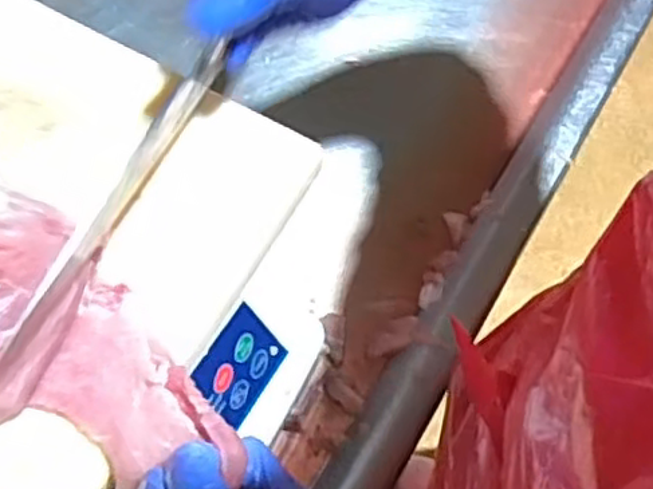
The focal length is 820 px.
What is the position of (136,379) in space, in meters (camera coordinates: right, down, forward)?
(-0.089, 0.062, 0.391)

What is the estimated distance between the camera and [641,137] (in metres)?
1.673

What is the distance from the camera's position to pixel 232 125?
0.474m

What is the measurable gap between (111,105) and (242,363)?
17.5 cm

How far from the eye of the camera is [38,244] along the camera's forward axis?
0.390 metres

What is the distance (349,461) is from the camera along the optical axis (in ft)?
1.840

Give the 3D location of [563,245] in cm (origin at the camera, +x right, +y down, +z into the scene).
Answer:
(46.5, -0.1, 160.3)

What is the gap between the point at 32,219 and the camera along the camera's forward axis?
400 mm

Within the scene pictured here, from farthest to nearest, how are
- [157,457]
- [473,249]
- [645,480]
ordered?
[473,249] > [157,457] > [645,480]

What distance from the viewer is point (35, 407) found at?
40.7 centimetres

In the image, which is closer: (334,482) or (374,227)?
(334,482)

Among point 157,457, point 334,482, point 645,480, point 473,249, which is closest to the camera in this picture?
point 645,480

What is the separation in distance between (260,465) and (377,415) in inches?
8.49

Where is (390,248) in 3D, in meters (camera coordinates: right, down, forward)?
(0.050, 0.002, 0.640)

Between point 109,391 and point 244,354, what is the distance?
130mm

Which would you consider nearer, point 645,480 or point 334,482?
point 645,480

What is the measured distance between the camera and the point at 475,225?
0.651 meters

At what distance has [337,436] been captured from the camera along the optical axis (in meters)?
0.583

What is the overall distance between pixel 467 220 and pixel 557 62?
0.617ft

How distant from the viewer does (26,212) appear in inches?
15.79

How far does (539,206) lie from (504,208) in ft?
0.086

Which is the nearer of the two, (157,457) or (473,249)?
(157,457)

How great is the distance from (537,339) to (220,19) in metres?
0.213
